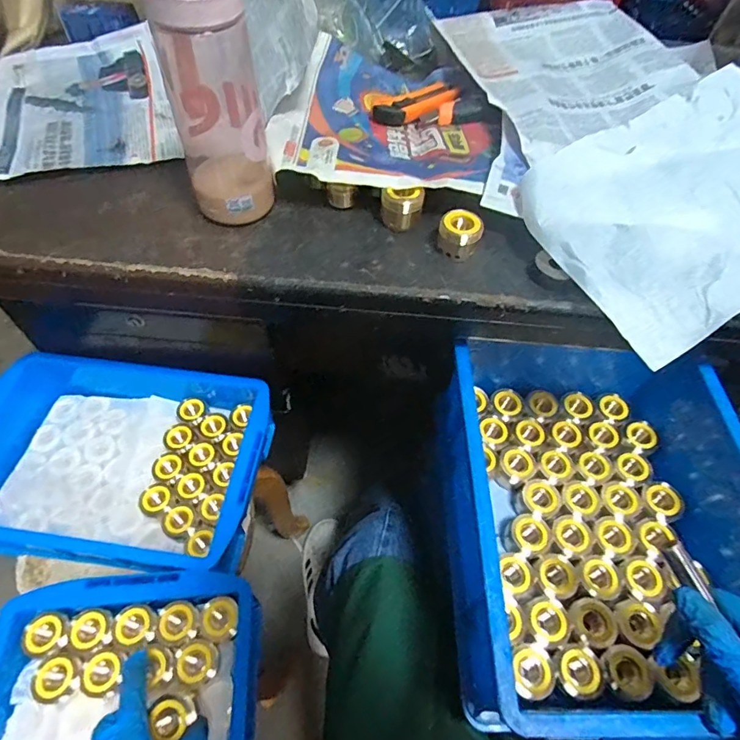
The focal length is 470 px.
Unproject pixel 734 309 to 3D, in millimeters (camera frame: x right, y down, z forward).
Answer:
(292, -49, 376)

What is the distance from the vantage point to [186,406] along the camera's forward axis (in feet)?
2.101

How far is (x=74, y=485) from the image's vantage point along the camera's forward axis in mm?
598

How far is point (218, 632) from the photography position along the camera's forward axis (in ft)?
1.539

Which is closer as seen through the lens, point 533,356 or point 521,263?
point 521,263

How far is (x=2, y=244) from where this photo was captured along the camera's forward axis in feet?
1.396

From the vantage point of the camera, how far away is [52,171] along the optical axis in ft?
1.604

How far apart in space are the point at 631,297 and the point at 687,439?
0.219 meters

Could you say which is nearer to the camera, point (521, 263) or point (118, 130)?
point (521, 263)

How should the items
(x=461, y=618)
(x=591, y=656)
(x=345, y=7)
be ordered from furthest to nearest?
(x=345, y=7) → (x=461, y=618) → (x=591, y=656)

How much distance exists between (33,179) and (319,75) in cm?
32.6

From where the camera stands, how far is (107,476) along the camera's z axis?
1.995 feet

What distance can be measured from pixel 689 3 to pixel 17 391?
1039mm

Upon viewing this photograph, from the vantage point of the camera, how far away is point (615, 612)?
1.389ft

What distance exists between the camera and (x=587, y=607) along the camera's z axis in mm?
433

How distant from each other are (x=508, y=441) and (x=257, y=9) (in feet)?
1.924

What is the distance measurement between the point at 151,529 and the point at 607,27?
84.5 centimetres

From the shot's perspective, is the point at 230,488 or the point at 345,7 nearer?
the point at 230,488

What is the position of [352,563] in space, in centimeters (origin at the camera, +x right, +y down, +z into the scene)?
(-2.0, 22.5, 54.7)

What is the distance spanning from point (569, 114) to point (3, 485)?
808 millimetres

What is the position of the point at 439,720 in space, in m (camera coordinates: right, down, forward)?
(0.061, 0.307, 0.411)

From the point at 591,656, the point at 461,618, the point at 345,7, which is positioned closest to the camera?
the point at 591,656

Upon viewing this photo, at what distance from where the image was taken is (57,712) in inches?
17.55
